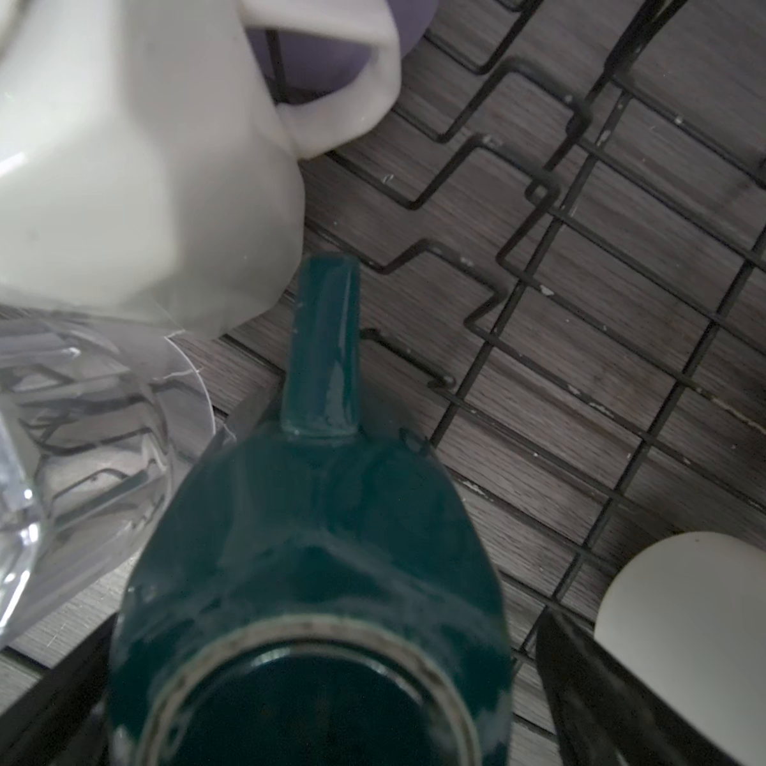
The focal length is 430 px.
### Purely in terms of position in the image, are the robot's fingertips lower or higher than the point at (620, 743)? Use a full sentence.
The robot's fingertips are higher in the image.

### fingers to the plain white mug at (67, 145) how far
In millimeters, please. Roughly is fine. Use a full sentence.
The plain white mug at (67, 145) sits 95mm from the gripper's fingertips.

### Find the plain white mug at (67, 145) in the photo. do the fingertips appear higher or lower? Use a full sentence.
In the photo, the fingertips appear lower than the plain white mug at (67, 145).

